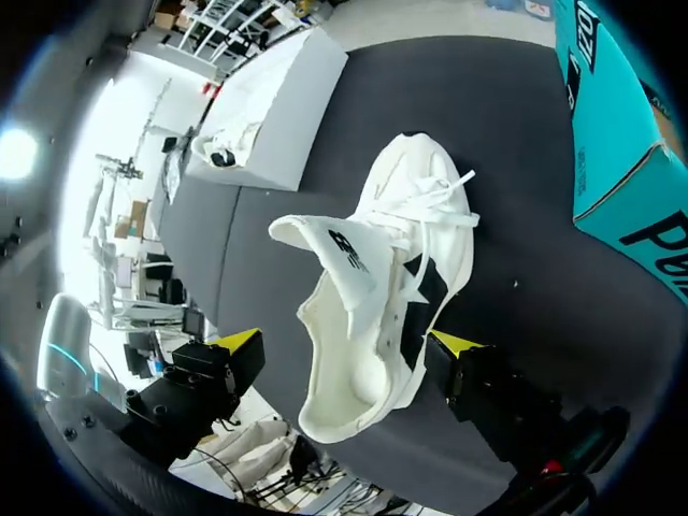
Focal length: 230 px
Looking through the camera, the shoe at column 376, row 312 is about 11.4 centimeters away.
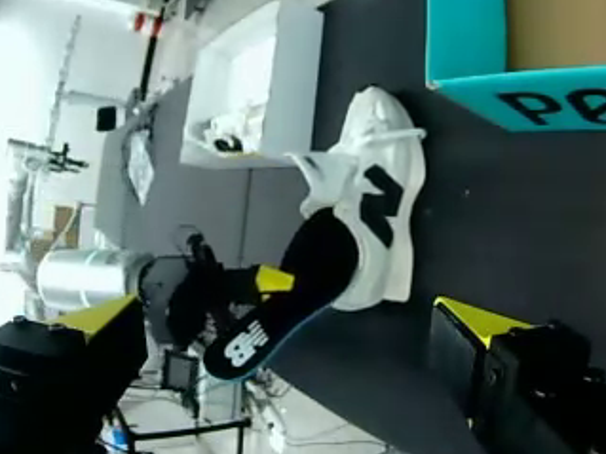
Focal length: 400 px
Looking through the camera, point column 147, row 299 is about 46.3 centimeters away.
